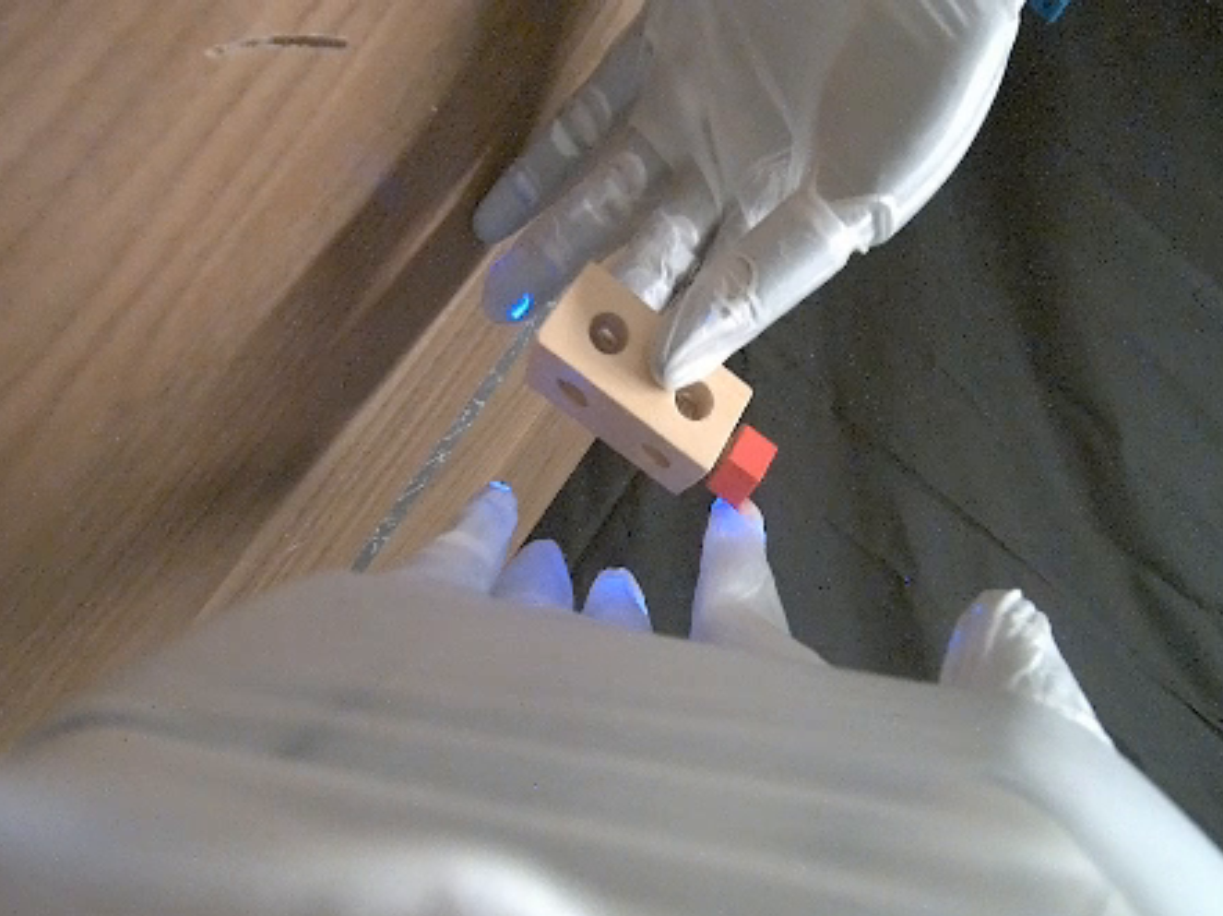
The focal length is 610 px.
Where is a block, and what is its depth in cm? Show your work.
Location: (662, 427)
Opposite edges: (551, 315), (724, 453)
Span in pixels = √((724 − 551)² + (453 − 315)²) = 221 px
Actual span ≈ 6.2 cm
Distance = focal length × actual span ÷ span in pixels = 610 × 6.2 ÷ 221 = 17.1 cm
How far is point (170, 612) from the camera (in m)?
0.23
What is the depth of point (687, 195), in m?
0.21
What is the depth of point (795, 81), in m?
0.18
